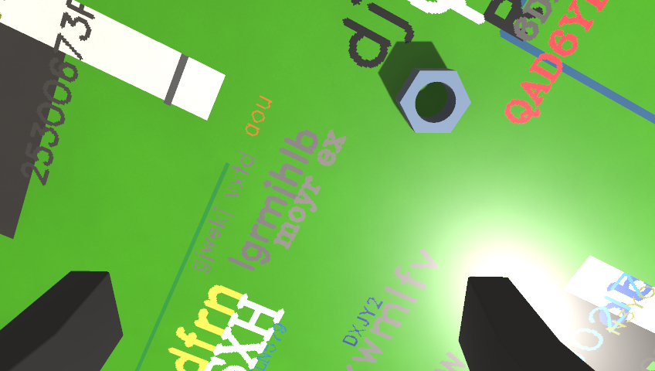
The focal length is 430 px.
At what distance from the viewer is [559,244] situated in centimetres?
21.3

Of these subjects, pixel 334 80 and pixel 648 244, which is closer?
pixel 334 80

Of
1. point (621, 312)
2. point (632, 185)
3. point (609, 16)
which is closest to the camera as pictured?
point (609, 16)

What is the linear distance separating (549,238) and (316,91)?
0.447 ft

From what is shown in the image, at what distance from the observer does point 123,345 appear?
234mm

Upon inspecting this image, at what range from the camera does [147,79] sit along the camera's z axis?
0.19m

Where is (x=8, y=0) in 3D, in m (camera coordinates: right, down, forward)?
(-0.132, -0.077, 0.177)

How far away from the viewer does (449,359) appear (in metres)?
0.24

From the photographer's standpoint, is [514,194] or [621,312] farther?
[621,312]

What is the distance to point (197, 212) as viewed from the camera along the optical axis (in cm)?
20.8

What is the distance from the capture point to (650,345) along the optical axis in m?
0.23

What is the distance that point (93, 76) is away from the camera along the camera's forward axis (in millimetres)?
187

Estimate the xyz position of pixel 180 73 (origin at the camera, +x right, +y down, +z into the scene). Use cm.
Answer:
(-6.4, -4.9, 18.6)

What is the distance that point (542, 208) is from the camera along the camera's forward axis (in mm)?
207

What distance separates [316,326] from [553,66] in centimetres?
17.1

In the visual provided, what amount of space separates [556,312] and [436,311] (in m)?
0.06

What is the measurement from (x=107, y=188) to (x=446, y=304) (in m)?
0.18
